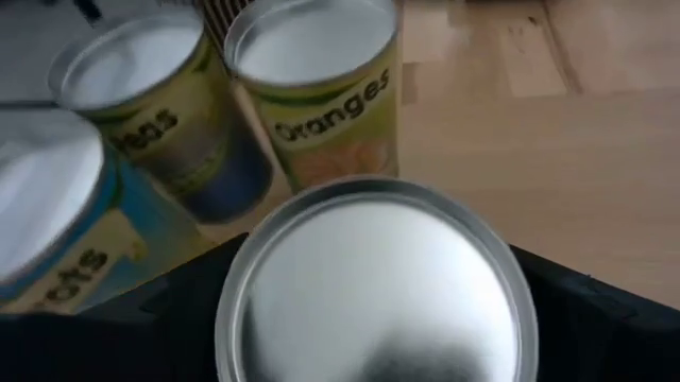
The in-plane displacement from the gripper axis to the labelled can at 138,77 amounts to 88 millimetres left and 53 millimetres up.
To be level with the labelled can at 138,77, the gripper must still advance 40 millimetres.
